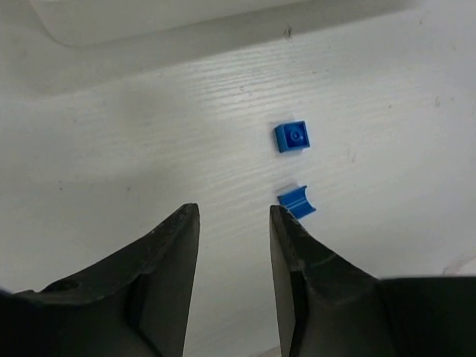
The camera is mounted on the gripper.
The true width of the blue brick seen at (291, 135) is 1.9 cm.
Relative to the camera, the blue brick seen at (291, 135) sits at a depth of 22.6 cm.
